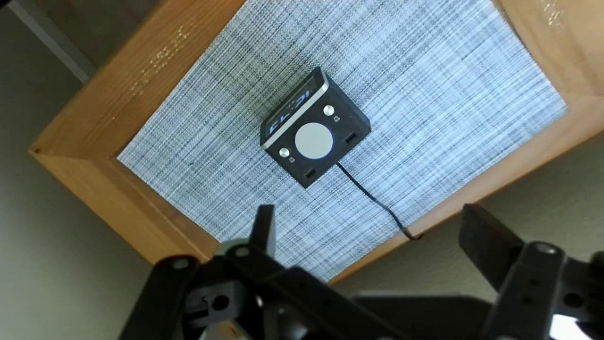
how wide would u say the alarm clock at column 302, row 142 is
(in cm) about 10.0 centimetres
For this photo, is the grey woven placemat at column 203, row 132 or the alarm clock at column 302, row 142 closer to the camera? the alarm clock
